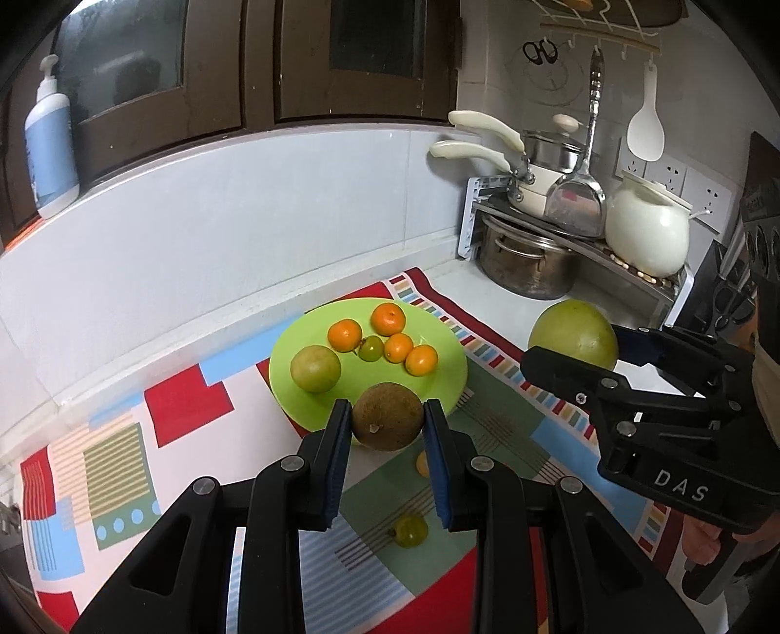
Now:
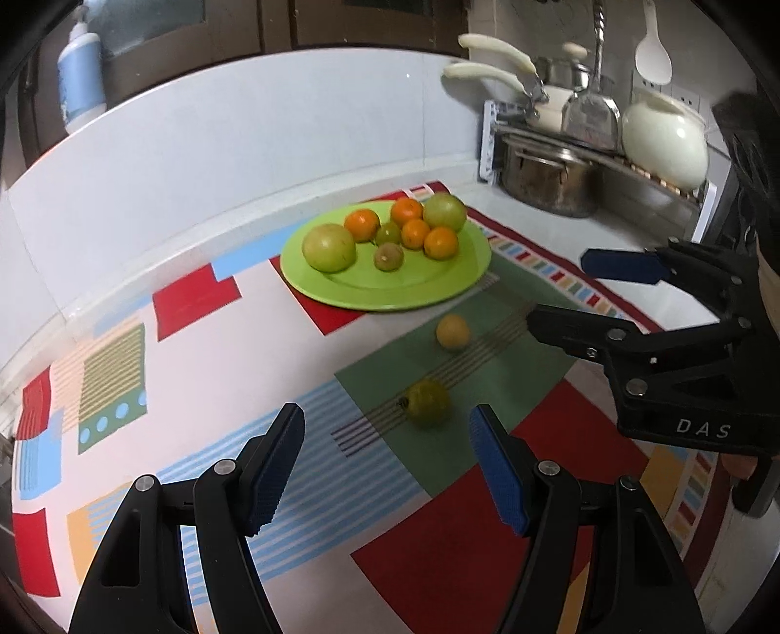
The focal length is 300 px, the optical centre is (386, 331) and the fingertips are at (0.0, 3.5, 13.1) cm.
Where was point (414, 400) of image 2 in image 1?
[400, 532]
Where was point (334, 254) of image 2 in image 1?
[321, 379]
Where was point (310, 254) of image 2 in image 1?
[299, 380]
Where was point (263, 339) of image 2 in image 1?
[261, 460]
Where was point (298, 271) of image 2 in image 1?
[286, 391]
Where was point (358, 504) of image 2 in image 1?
[358, 605]
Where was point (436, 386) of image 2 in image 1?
[416, 518]
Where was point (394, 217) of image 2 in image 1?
[374, 324]
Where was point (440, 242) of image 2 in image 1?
[422, 361]
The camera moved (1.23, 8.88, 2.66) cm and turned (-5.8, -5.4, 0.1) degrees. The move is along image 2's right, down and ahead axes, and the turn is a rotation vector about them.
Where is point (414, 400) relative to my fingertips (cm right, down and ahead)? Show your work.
In image 1: (400, 532)
Lens distortion: too large to triangulate
Depth ≈ 16.9 cm
Right of the camera = (x − centre x) × depth / focal length = (414 − 386) × 16.9 / 300 = 1.6 cm
Down from the camera = (y − centre y) × depth / focal length = (400 − 331) × 16.9 / 300 = 3.9 cm
Offset = (right, down, depth) − fingertips = (1.6, 3.9, 16.9) − (0.0, 3.5, 13.1) = (1.6, 0.4, 3.8) cm
Would closing now pinch that exact spot? no
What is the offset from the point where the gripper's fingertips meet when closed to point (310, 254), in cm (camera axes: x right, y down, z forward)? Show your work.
In image 1: (299, 380)
Lens distortion: small
Without the rotation = (299, 380) rotated by (5.8, 5.4, -0.1) degrees = (330, 349)
Disparity in y = 349 − 254 = 95 px
Pixels from centre = 349 − 331 = 18 px
Depth = (focal length × move down − pixels from centre × move ahead) / disparity = (300 × 8.88 − 18 × 2.66) / 95 = (2664 − 47.88) / 95 = 2616.12 / 95 = 27.5 cm
Right of the camera ≈ -7.3 cm
Down from the camera ≈ -7.3 cm
Offset = (right, down, depth) − fingertips = (-7.3, -7.3, 27.5) − (0.0, 3.5, 13.1) = (-7.3, -10.8, 14.4) cm
Would closing now pinch that exact spot? no
